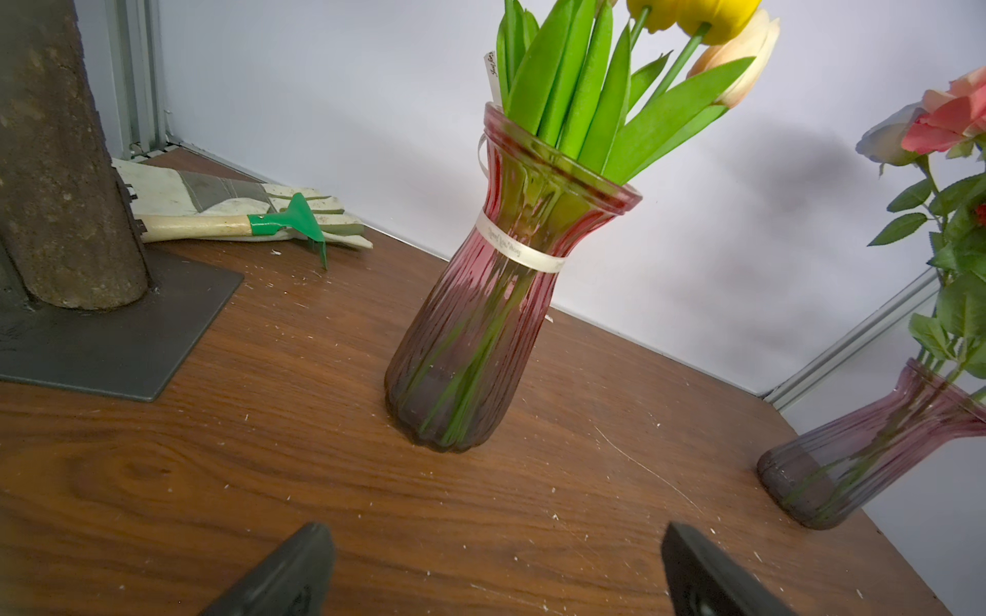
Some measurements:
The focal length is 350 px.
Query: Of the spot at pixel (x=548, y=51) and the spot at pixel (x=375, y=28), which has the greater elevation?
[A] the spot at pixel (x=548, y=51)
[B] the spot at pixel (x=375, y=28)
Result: [A] the spot at pixel (x=548, y=51)
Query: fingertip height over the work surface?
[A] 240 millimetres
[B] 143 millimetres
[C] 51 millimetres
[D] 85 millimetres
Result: [B] 143 millimetres
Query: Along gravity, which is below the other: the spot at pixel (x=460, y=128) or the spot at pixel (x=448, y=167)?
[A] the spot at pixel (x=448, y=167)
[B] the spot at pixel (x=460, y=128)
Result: [A] the spot at pixel (x=448, y=167)
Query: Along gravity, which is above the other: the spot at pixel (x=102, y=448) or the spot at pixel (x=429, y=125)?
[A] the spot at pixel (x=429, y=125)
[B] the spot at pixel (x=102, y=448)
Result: [A] the spot at pixel (x=429, y=125)
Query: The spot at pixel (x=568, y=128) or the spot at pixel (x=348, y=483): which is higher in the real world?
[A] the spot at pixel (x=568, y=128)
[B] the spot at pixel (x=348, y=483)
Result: [A] the spot at pixel (x=568, y=128)
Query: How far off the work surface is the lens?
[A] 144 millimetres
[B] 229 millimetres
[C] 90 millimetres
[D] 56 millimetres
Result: [B] 229 millimetres
